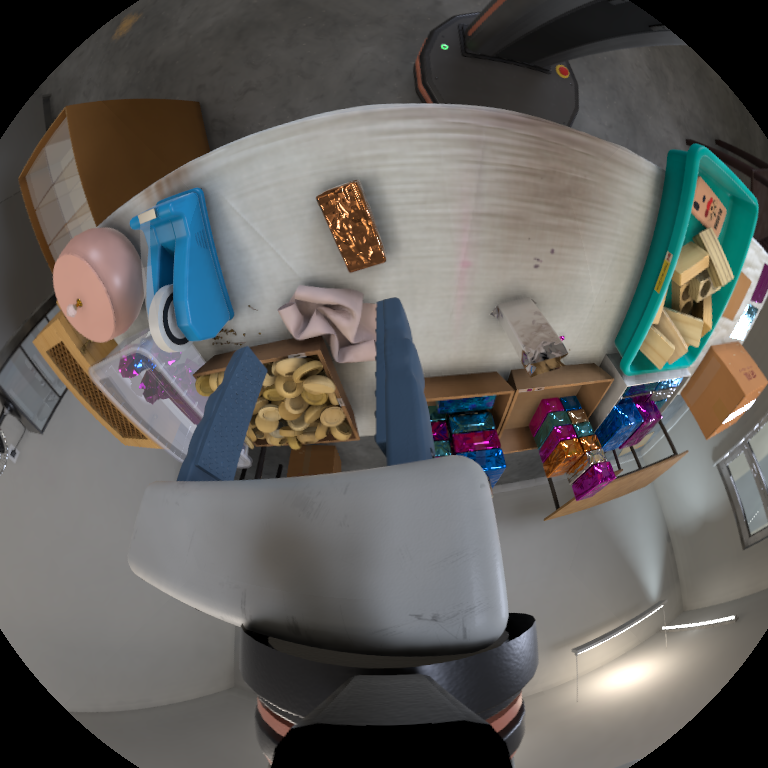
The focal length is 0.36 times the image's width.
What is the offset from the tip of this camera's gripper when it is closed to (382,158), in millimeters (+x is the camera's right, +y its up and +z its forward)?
(-1, 222, 103)

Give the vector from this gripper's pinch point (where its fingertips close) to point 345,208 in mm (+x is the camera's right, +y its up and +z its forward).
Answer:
(-41, 160, 122)

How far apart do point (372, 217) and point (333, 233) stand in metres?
0.05

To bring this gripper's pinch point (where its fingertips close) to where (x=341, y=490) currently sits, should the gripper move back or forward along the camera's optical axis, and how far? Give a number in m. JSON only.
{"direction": "back", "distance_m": 0.077}

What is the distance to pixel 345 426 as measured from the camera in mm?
521

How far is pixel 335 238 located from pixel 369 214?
4.8 centimetres

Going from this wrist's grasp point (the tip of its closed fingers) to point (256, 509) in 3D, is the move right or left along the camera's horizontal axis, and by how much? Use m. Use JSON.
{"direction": "left", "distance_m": 0.031}

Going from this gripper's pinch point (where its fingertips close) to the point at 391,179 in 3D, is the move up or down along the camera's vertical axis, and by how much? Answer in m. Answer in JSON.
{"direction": "up", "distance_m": 0.204}

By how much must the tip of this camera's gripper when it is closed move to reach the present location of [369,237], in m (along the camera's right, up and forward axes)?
(-0.016, 0.135, 0.150)

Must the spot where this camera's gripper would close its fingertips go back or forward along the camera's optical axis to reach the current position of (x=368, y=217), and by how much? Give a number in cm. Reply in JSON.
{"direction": "forward", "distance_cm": 13.2}

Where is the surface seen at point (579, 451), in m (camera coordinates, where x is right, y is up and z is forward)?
(0.400, -0.138, 0.451)

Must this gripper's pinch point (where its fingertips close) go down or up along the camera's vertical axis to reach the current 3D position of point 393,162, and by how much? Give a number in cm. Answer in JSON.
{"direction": "up", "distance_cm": 21.9}

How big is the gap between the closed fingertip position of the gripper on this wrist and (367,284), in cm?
25.4

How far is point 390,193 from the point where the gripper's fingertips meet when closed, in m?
0.24

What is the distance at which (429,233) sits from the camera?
1.009 ft

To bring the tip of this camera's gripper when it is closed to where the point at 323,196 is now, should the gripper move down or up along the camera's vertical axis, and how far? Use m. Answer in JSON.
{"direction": "up", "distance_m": 0.170}

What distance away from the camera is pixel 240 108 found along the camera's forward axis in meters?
0.52

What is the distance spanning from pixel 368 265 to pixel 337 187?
103 mm

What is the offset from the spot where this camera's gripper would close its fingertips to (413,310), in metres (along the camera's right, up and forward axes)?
(0.045, 0.077, 0.263)

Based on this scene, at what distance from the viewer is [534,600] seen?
1981 mm
